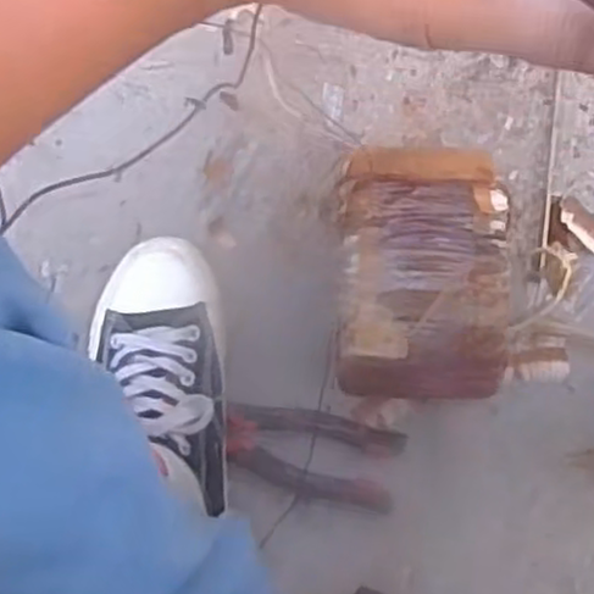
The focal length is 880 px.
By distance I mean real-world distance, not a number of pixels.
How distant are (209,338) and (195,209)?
0.103m

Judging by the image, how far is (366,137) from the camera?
67.7 cm

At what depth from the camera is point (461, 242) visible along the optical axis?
1.683 feet

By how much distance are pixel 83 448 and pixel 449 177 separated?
274 mm

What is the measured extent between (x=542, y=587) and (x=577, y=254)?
242mm

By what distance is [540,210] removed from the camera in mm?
666

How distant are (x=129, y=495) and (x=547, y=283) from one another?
396 millimetres

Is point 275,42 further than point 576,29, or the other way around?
point 275,42

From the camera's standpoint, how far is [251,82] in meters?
0.676

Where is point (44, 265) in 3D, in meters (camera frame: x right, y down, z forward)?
(-0.189, -0.027, 0.687)

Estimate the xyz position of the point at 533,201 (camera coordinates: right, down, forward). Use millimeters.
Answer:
(182, -73, 666)

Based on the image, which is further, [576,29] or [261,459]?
[261,459]

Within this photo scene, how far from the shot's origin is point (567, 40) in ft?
0.779

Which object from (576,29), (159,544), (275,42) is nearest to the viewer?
(576,29)

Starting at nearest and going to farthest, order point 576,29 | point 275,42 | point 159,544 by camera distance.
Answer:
point 576,29, point 159,544, point 275,42

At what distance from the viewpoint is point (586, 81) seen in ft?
2.143

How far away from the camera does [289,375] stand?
0.689m

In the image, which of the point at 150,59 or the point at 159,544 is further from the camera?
the point at 150,59

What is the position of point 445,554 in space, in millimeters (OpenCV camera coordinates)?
(110, 182, 681)

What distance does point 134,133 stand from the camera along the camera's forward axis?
2.241 ft

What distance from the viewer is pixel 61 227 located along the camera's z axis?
682 millimetres

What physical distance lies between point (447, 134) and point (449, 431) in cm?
22.2

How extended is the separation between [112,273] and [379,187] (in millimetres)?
241
